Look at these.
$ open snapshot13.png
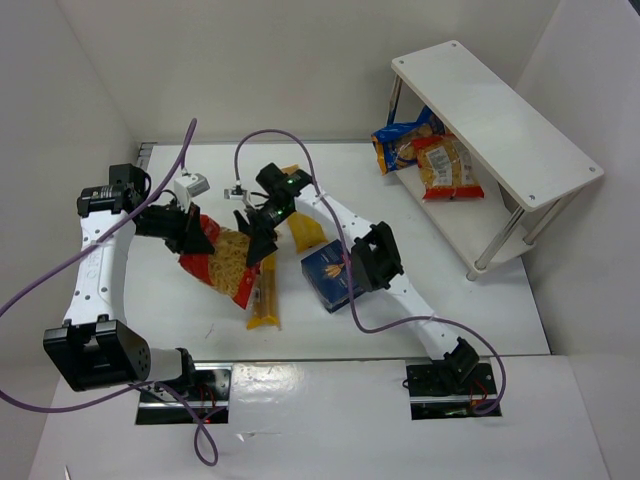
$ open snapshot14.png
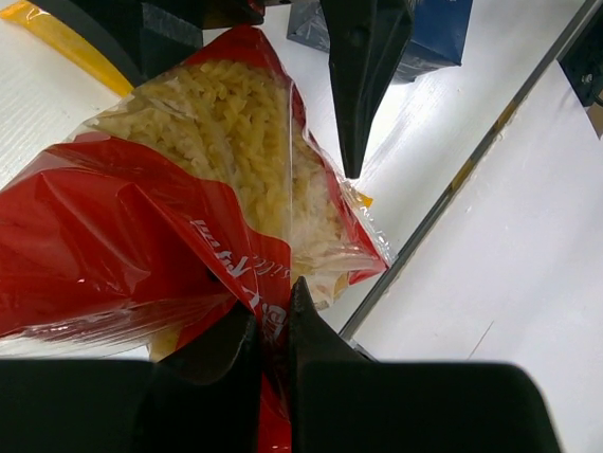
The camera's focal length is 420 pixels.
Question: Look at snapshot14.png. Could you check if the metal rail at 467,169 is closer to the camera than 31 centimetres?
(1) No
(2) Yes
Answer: (1)

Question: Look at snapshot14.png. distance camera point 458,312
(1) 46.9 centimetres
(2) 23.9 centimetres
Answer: (1)

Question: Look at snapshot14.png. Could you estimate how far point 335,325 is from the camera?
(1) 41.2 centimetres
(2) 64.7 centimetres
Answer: (1)

